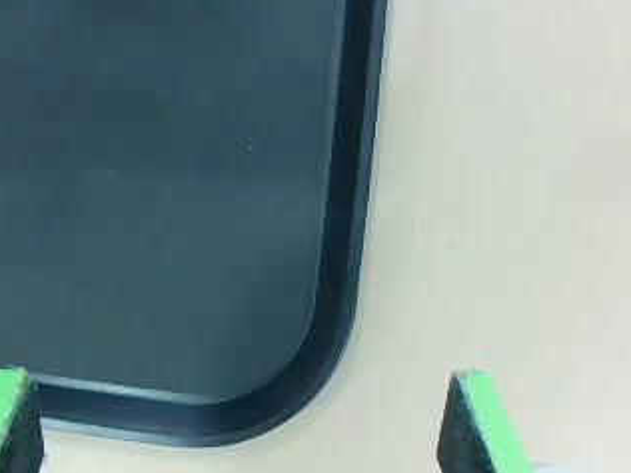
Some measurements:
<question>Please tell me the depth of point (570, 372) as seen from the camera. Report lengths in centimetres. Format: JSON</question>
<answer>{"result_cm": 29.4}</answer>
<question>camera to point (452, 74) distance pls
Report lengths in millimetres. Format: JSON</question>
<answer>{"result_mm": 280}</answer>
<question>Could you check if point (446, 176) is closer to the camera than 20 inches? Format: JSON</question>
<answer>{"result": true}</answer>
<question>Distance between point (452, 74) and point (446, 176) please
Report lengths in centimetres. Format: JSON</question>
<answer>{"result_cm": 4.1}</answer>
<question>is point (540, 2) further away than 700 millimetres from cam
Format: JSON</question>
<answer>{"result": false}</answer>
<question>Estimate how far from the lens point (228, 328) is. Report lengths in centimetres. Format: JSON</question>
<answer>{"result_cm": 27.7}</answer>
